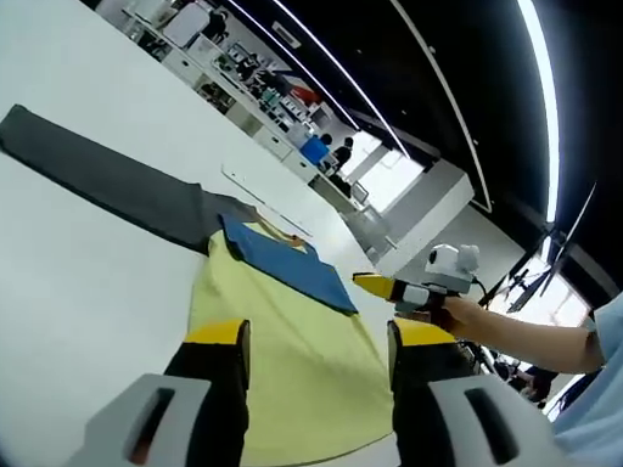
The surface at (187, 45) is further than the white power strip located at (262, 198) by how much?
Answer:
100.4 cm.
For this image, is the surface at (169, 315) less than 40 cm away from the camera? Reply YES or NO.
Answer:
YES.
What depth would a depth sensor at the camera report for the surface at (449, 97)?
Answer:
261.4 cm.
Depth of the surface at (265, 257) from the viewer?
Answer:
39.4 cm.
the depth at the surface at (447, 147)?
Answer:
399.1 cm.
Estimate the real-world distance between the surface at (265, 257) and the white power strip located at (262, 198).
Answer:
24.8 cm.
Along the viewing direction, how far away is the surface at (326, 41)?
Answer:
376.0 cm.
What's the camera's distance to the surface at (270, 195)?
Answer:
68.1 cm.
